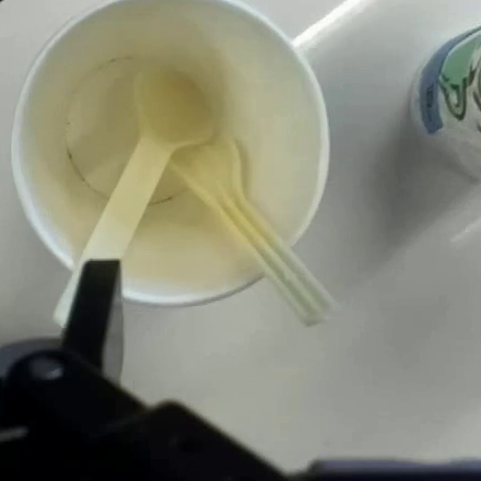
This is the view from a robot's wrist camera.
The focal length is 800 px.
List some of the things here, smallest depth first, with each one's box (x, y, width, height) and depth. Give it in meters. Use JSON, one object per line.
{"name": "white plastic spoon", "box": [171, 137, 165, 189], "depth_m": 0.284}
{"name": "white plastic spoon", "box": [55, 69, 160, 258], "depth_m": 0.317}

